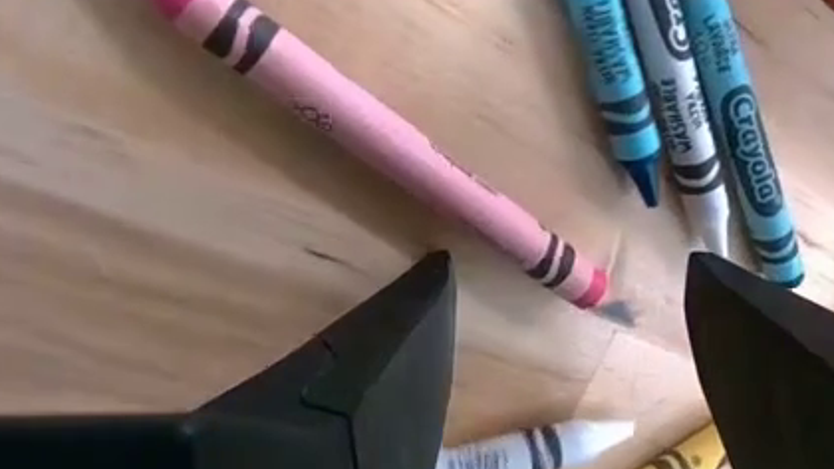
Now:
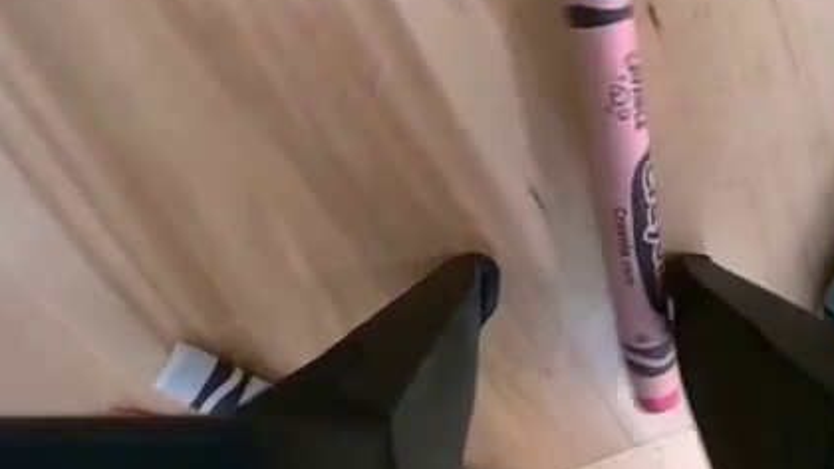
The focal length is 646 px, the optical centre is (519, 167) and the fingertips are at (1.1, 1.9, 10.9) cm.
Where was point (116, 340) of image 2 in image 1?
out of view
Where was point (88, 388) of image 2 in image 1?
out of view
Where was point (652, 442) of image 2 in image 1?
[614, 336]
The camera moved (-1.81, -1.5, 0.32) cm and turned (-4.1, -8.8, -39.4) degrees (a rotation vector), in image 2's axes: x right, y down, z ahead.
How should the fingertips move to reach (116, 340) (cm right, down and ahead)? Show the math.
In image 1: out of view, so can't triangulate
Estimated depth ~ 11.1 cm
Right of the camera = (x - centre x) * depth / focal length = (116 - 519) * 11.1 / 646 = -6.9 cm
Down from the camera = (y - centre y) * depth / focal length = (340 - 167) * 11.1 / 646 = 3.0 cm
Offset = (right, down, depth) - fingertips = (-6.9, 3.0, 11.1) - (1.1, 1.9, 10.9) = (-8.0, 1.1, 0.2) cm
Between the fingers? no
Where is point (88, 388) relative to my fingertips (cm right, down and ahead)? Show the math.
In image 1: out of view, so can't triangulate
Estimated depth ~ 11.5 cm
Right of the camera = (x - centre x) * depth / focal length = (88 - 519) * 11.5 / 646 = -7.7 cm
Down from the camera = (y - centre y) * depth / focal length = (388 - 167) * 11.5 / 646 = 3.9 cm
Offset = (right, down, depth) - fingertips = (-7.7, 3.9, 11.5) - (1.1, 1.9, 10.9) = (-8.8, 2.0, 0.6) cm
Between the fingers? no
